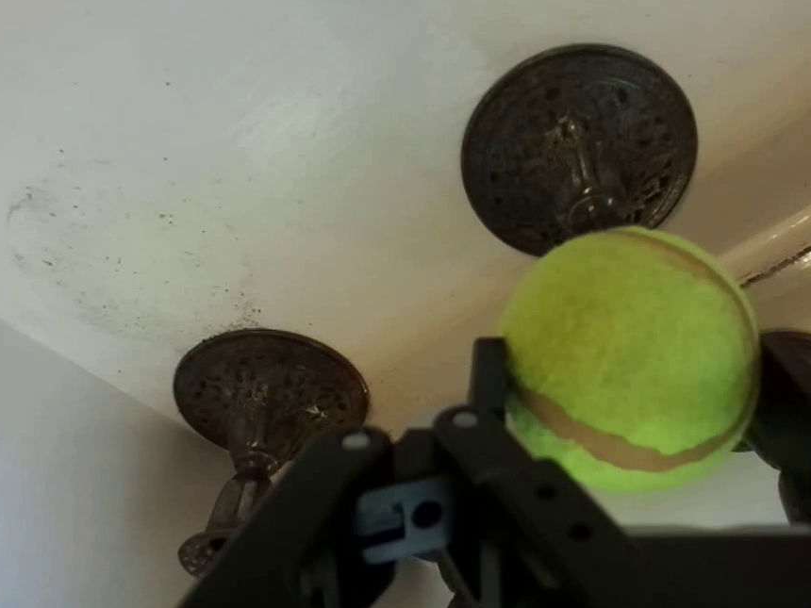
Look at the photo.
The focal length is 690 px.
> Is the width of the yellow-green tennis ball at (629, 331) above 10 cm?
no
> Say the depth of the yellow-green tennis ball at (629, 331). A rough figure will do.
6 in
